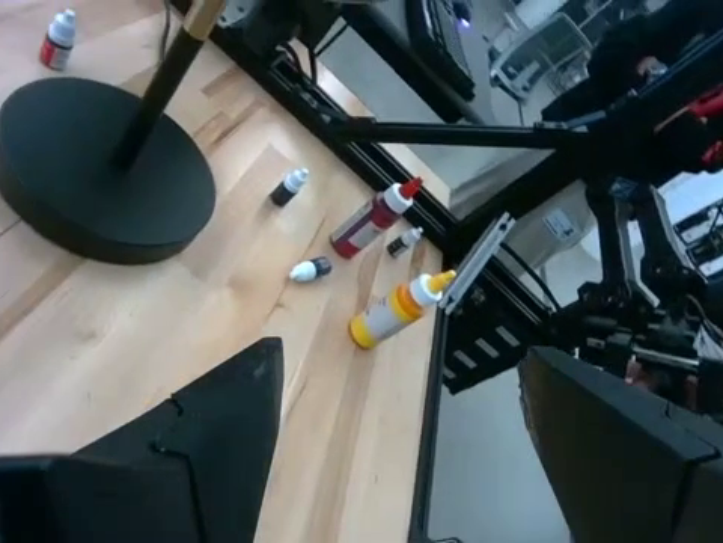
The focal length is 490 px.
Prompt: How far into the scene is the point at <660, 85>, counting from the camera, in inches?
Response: Its depth is about 19.8 in.

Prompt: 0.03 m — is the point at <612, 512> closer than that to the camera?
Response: No.

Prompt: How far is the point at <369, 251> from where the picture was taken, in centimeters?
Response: Estimated at 56.8 cm.

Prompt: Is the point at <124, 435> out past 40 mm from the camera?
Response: Yes.

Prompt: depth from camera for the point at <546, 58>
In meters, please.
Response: Roughly 4.232 m.

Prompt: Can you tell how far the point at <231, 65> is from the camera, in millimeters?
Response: 568 mm or so.

